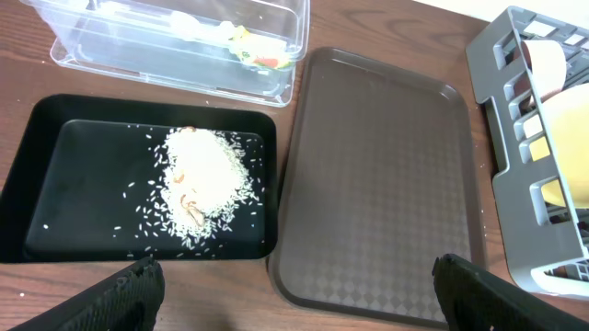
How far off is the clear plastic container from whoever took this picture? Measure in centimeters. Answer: Approx. 36 centimetres.
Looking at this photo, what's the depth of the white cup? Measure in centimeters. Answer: Approx. 46 centimetres.
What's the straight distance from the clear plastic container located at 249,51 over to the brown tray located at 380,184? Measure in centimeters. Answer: Approx. 25 centimetres.
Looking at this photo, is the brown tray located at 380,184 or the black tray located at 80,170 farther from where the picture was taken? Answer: The brown tray.
